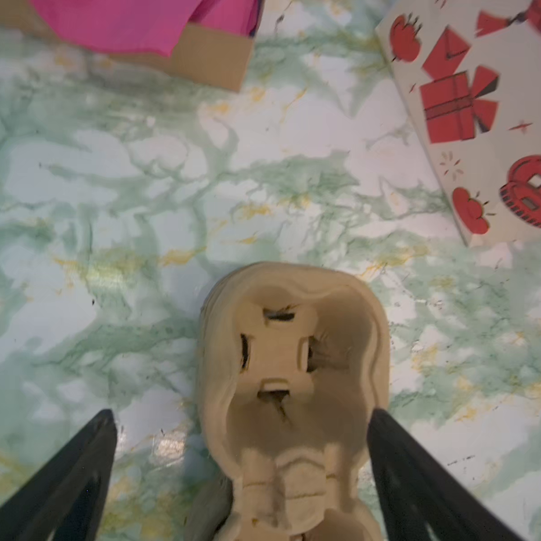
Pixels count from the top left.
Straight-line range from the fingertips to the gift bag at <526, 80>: 25 cm.
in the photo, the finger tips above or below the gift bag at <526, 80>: Below.
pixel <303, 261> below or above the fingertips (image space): Above.
